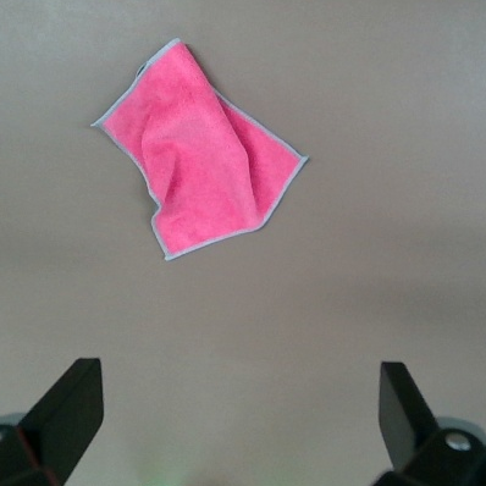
Relative to the jaws, the side-to-side position of the pink towel at (217, 172) is 2.2 inches to the left.
Along the gripper's pointing direction, the pink towel at (217, 172) lies ahead of the fingertips by 16.4 inches.
In the camera picture, the vertical way to aim at the pink towel at (217, 172) is up.
